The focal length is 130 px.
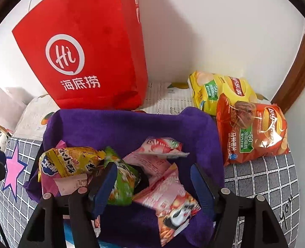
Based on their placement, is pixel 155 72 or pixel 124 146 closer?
pixel 124 146

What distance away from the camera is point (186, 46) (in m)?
0.253

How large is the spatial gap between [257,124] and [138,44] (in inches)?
9.91

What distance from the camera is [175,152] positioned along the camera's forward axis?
0.190m

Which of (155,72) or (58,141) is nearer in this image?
(58,141)

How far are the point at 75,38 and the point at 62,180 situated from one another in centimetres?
20.3

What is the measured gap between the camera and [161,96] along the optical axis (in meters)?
0.301

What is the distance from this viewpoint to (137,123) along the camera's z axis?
0.752ft

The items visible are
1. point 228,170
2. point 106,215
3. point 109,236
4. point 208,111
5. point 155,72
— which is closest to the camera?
point 109,236

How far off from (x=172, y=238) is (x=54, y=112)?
41.2 centimetres

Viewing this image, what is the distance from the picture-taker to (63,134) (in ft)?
0.805

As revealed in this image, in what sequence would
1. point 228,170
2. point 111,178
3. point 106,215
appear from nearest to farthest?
point 111,178 < point 106,215 < point 228,170

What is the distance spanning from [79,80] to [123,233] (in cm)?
26.3

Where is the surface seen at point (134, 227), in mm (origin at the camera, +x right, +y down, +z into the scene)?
(-27, 149, 144)

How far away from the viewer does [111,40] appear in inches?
5.66

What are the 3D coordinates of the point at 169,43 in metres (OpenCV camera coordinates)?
(0.038, -0.179, 0.251)

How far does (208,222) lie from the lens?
0.120 m

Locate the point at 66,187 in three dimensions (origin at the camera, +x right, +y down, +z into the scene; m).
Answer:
(-0.123, 0.088, 0.141)

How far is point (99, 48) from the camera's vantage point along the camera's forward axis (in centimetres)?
15.1

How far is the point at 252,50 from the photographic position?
0.217 meters

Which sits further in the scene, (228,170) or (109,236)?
(228,170)

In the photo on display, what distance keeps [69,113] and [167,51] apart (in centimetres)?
26.1

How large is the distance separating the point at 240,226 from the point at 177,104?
27.7 cm
